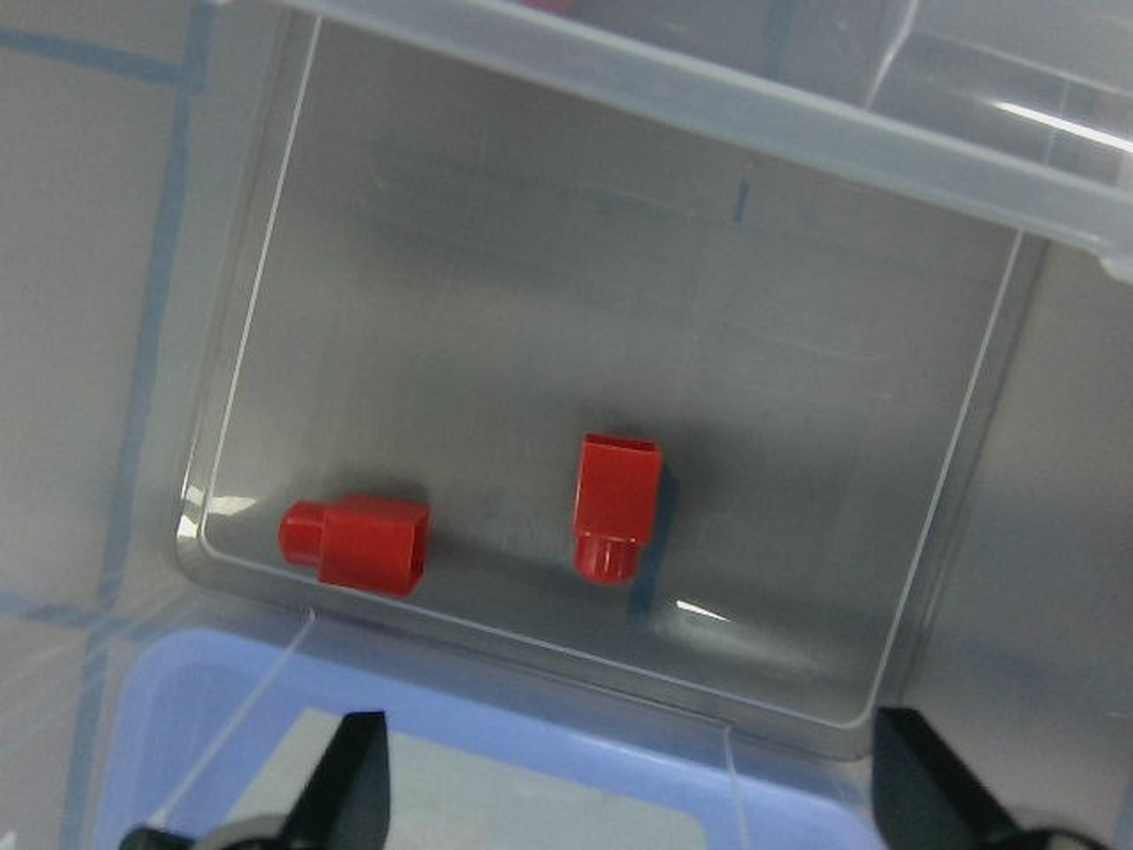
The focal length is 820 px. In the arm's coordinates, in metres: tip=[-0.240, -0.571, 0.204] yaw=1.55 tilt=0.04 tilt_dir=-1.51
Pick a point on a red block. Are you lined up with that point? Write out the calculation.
Red block: pixel (363, 544)
Going straight down, the gripper lands at: (619, 529)
Offset right in the image ≈ -0.102 m
Offset up in the image ≈ -0.006 m
Image right, in the arm's axes = (cos(yaw), sin(yaw)) = (cos(1.55), sin(1.55)) = (0.021, 1.000)
Image up, in the arm's axes = (-sin(yaw), cos(yaw)) = (-1.000, 0.021)
Move = offset right × image right + offset up × image up = -0.102 × (0.021, 1.000) + (-0.006) × (-1.000, 0.021) = (0.004, -0.102) m
Goal = tip + move = (-0.240, -0.571) + (0.004, -0.102) = (-0.236, -0.673) m
Distance to move = √(0.004² + (-0.102)²) = 0.102 m
Lined up (within 0.02 m)? 0.102 ≥ 0.02, so no
